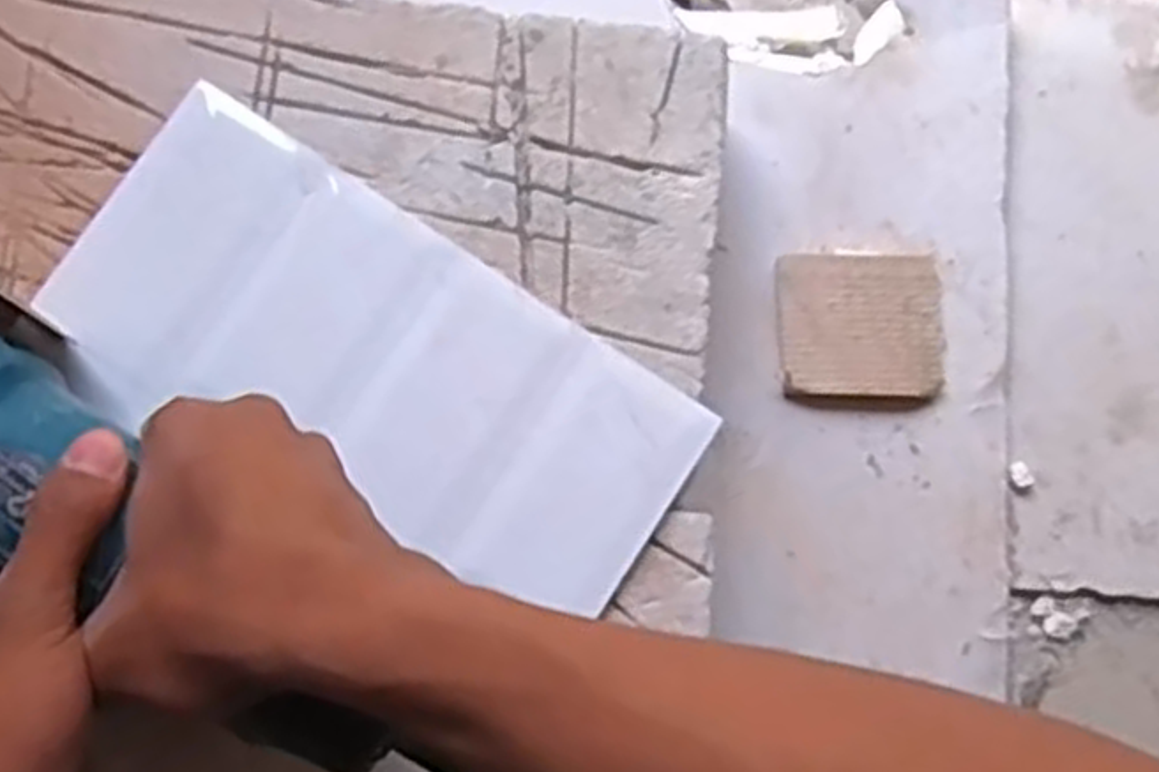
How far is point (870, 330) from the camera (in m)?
0.548
